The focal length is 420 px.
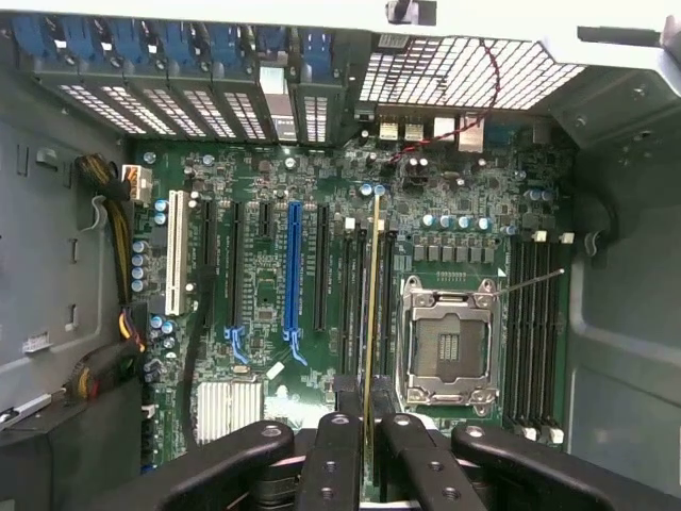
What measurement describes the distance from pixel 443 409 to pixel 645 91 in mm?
233

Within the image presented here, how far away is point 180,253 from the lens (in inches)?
11.32

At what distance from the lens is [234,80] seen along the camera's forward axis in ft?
0.640

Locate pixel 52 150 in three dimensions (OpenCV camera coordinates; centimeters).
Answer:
(-15.2, -5.8, 21.9)

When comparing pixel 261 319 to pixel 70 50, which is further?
pixel 261 319

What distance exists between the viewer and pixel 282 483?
0.095m

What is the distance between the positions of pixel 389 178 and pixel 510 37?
156mm

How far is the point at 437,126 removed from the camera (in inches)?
11.08

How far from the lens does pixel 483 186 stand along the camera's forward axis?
1.025ft

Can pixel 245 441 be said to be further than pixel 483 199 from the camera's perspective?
No

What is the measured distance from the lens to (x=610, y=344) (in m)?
0.275

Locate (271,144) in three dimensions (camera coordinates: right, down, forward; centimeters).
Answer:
(-4.9, -8.5, 30.6)

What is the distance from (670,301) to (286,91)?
237 mm

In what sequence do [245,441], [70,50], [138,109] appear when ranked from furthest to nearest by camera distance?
[138,109] → [70,50] → [245,441]

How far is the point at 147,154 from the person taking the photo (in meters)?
0.299

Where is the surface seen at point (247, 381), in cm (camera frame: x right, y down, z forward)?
(-6.7, 8.8, 30.4)

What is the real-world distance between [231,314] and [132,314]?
6.5cm

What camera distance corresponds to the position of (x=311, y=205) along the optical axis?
30.6 centimetres

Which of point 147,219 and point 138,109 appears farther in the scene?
point 147,219

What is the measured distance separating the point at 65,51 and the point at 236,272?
0.518ft

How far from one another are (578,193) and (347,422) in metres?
0.284

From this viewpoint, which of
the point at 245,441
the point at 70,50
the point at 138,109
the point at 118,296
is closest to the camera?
the point at 245,441

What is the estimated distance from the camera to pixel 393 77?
0.761ft
